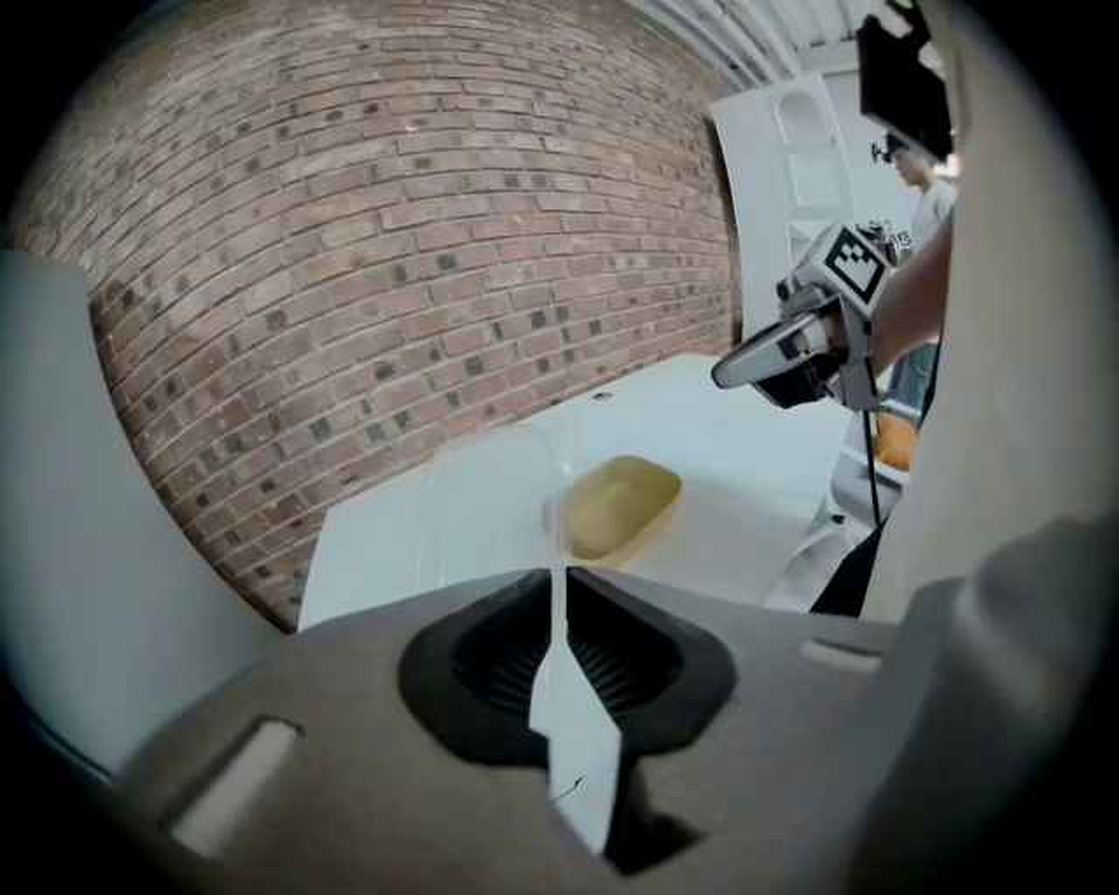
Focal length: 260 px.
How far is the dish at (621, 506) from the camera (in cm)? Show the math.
True size ≈ 16.4 cm
Edge pixels: (569, 554), (659, 465)
Size in pixels = √((659 - 569)² + (554 - 465)²) = 127 px
Distance = focal length · true size / size in pixels = 260 · 16.4 / 127 = 33.6 cm
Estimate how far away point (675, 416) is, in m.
0.533
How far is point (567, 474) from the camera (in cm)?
44.1
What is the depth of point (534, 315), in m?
0.621
